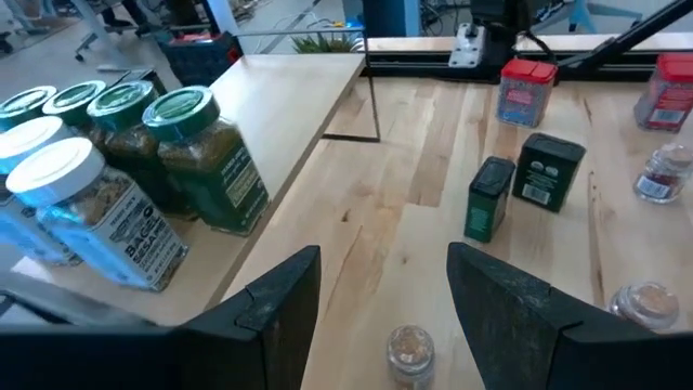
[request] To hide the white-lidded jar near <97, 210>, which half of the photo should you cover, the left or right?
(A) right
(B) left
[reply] B
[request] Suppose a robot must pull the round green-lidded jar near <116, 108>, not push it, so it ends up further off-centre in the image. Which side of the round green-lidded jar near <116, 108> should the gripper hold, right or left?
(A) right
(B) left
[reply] B
